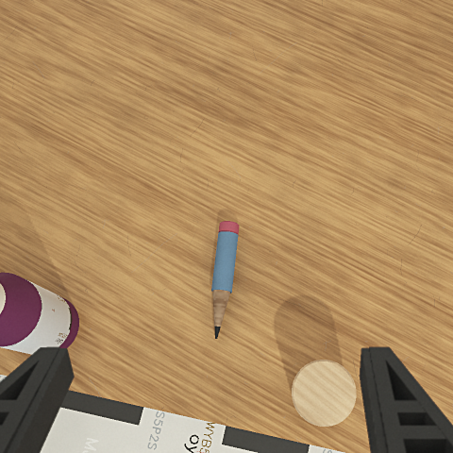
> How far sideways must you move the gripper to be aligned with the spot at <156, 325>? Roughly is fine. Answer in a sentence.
Measured sideways from the fingers, the position of the spot at <156, 325> is 8 centimetres to the left.
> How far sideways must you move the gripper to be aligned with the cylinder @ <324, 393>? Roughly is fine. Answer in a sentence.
Measured sideways from the fingers, the position of the cylinder @ <324, 393> is 4 centimetres to the right.
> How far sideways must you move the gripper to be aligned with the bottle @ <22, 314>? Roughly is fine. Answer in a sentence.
Measured sideways from the fingers, the position of the bottle @ <22, 314> is 14 centimetres to the left.
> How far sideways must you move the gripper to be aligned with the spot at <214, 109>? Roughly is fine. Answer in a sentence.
Measured sideways from the fingers, the position of the spot at <214, 109> is 5 centimetres to the left.
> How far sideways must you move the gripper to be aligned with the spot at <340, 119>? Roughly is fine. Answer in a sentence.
Measured sideways from the fingers, the position of the spot at <340, 119> is 6 centimetres to the right.
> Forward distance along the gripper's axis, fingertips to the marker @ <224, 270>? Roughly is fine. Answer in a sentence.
Along where the gripper points, the separation between its tips and the marker @ <224, 270> is 26 centimetres.
